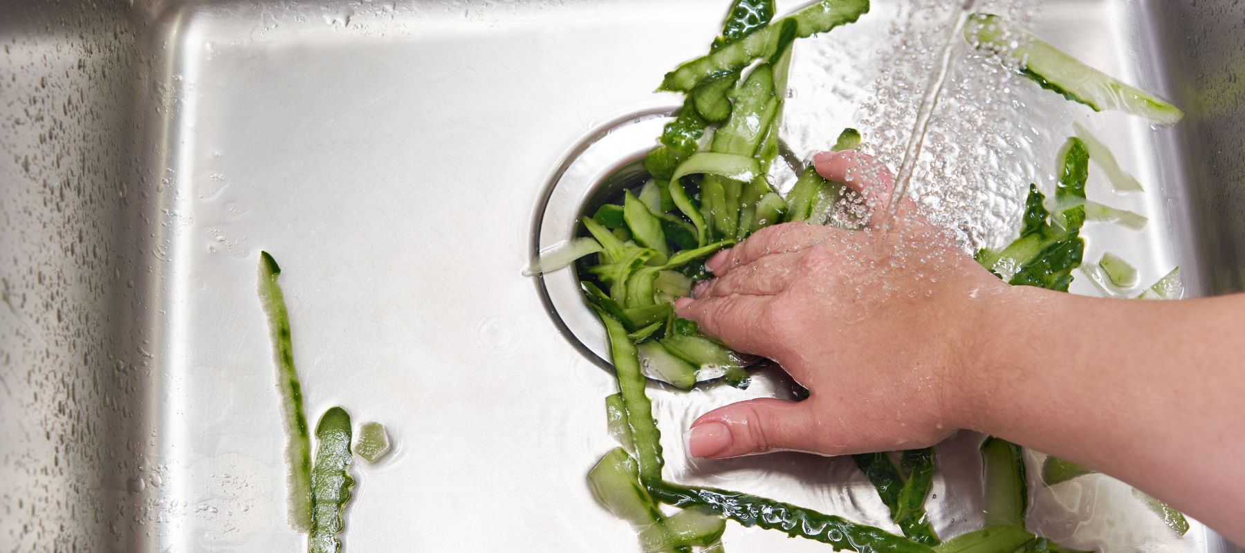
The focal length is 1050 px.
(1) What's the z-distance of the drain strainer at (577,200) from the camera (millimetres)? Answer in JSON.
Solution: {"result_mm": 431}
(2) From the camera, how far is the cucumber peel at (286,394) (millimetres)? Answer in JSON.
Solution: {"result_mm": 407}
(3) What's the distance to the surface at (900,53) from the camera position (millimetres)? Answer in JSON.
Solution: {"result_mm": 451}
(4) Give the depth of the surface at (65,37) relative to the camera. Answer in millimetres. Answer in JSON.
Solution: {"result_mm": 397}
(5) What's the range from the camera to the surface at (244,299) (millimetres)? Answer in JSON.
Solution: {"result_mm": 419}
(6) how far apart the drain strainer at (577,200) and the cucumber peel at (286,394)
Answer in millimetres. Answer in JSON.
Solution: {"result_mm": 138}
